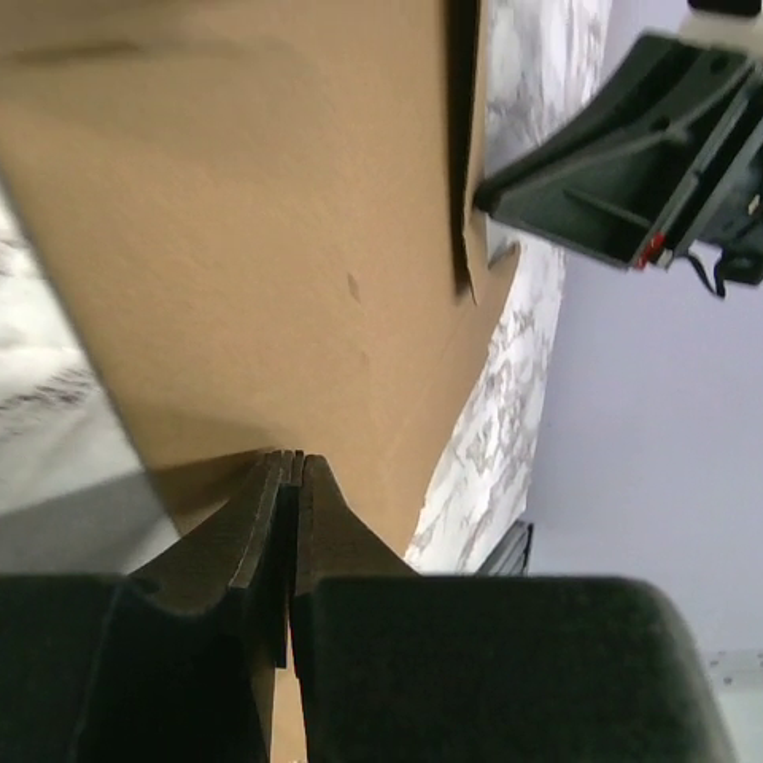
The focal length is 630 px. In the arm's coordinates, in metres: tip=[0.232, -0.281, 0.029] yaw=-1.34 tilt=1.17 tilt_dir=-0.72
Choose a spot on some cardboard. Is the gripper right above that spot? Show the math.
Cardboard: pixel (240, 178)
Where the gripper would land: (235, 454)
Offset right in the picture ≈ 0.006 m
Offset up in the picture ≈ 0.066 m
Picture right, in the arm's axes = (cos(yaw), sin(yaw)) = (cos(-1.34), sin(-1.34)) = (0.229, -0.973)
Picture up, in the arm's axes = (-sin(yaw), cos(yaw)) = (0.973, 0.229)
Move = offset right * picture right + offset up * picture up = 0.006 * (0.229, -0.973) + 0.066 * (0.973, 0.229) = (0.066, 0.009) m
Target = tip + move = (0.232, -0.281) + (0.066, 0.009) = (0.298, -0.272) m
Distance to move = sqrt(0.066^2 + 0.009^2) = 0.067 m
Lined up (within 0.02 m)? 0.067 >= 0.02, so no
